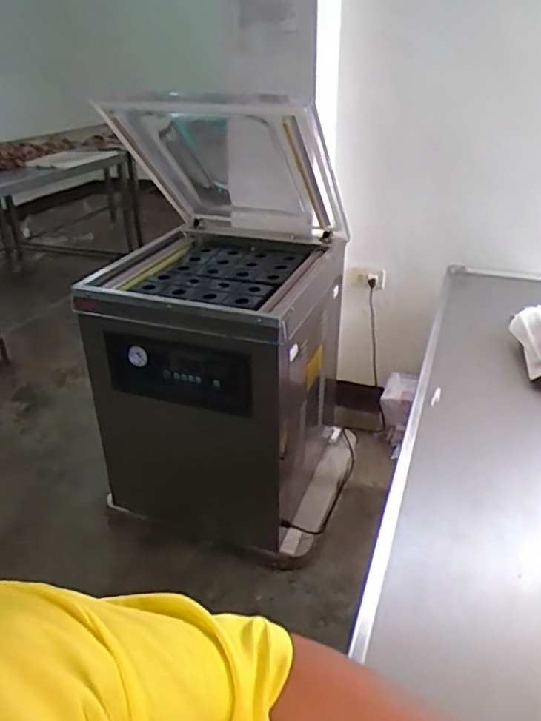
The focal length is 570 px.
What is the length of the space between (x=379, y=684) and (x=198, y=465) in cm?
133.6

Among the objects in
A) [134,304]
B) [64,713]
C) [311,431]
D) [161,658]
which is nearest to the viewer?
[64,713]

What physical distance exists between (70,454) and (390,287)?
4.431 feet

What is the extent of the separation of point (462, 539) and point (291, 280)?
3.165 ft

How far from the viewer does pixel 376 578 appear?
65.9 centimetres

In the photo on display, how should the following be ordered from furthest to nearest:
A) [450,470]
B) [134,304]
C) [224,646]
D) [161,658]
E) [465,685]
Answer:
[134,304], [450,470], [465,685], [224,646], [161,658]

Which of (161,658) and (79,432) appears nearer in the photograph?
(161,658)

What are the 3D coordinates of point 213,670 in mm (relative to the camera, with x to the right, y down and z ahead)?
(-29, 161, 294)

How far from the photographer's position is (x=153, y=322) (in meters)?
1.41

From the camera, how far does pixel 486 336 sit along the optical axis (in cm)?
115.8

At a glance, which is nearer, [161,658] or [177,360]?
[161,658]

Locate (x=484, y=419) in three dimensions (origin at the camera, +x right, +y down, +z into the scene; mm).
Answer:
(358, 99, 951)

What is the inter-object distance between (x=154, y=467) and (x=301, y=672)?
143.5 cm

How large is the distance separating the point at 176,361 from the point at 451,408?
2.502ft

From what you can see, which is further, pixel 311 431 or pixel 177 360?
pixel 311 431

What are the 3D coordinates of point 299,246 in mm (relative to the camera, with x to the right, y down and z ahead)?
(89, -355, 1773)

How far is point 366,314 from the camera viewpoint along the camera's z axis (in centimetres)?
221.4

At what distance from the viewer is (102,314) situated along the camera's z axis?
56.76 inches

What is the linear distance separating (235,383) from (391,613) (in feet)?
2.86

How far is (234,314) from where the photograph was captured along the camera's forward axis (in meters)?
1.34

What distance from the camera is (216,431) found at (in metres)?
1.55

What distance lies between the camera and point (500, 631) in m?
0.61

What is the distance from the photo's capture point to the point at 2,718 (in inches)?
7.47
